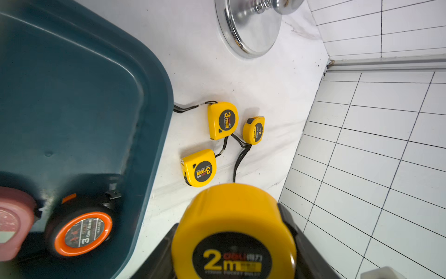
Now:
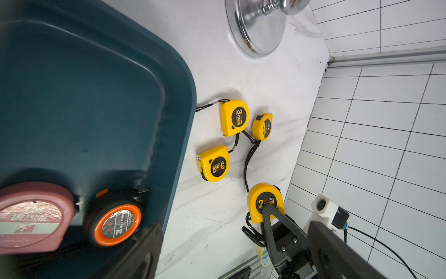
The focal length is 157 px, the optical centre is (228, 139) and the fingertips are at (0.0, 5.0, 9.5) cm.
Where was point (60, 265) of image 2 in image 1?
[16, 276]
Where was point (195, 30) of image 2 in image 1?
[181, 28]
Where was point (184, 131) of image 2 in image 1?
[159, 135]
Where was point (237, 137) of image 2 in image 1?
[225, 140]
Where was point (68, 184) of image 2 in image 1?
[29, 188]
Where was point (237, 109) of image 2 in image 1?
[225, 112]
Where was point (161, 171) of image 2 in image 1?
[136, 177]
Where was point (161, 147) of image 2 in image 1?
[138, 151]
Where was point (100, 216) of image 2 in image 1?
[62, 224]
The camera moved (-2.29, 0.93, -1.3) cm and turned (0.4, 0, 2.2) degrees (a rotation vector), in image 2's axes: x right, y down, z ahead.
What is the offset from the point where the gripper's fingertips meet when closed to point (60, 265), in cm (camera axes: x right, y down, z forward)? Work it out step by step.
Match in image 1: (16, 276)
Lens distortion: small
Without the rotation = (16, 276) rotated by (-0.4, 0, -2.2) degrees = (20, 286)
Parallax in x = 20 - 60 = -40 px
Pixels from centre = 20 - 228 = -208 px
Depth = (focal length · move right - pixels from centre · move ahead) / parallax = (157 · (-2.29) - (-208) · (-1.3)) / (-40) = (-359.53 - 270.4) / (-40) = -629.93 / (-40) = 15.7 cm
Right of the camera ≈ -17.0 cm
Down from the camera ≈ 11.7 cm
From the fingertips = (right, down, depth) - fingertips = (-17.0, 11.7, 15.7) - (0.0, 5.0, 9.5) = (-17.0, 6.7, 6.2) cm
Between the fingers? no
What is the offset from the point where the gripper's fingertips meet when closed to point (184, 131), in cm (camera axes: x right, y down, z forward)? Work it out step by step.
Match in image 1: (159, 135)
Lens distortion: small
Without the rotation = (159, 135) rotated by (-0.4, 0, -2.2) degrees = (159, 139)
Parallax in x = 159 - 184 = -25 px
Pixels from centre = 159 - 228 = -69 px
Depth = (focal length · move right - pixels from centre · move ahead) / parallax = (157 · (-2.29) - (-69) · (-1.3)) / (-25) = (-359.53 - 89.7) / (-25) = -449.23 / (-25) = 18.0 cm
Right of the camera = (x - centre x) · depth / focal length = (184 - 228) · 18.0 / 157 = -5.0 cm
Down from the camera = (y - centre y) · depth / focal length = (131 - 139) · 18.0 / 157 = -0.9 cm
From the fingertips = (right, down, depth) - fingertips = (-5.0, -0.9, 18.0) - (0.0, 5.0, 9.5) = (-5.0, -5.9, 8.5) cm
Between the fingers? no
